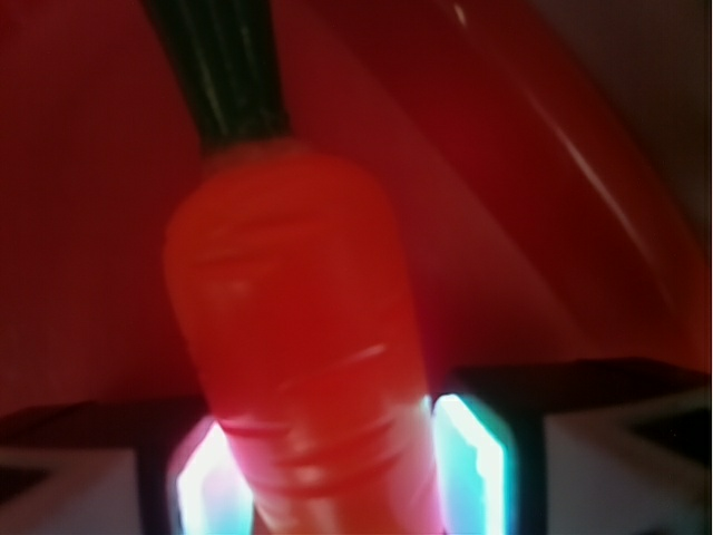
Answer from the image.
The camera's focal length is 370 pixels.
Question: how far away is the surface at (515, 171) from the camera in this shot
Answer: 0.073 metres

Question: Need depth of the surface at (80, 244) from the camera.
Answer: 0.078 metres

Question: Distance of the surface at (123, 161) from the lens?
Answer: 0.076 metres

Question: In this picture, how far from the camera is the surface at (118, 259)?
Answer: 0.078 metres

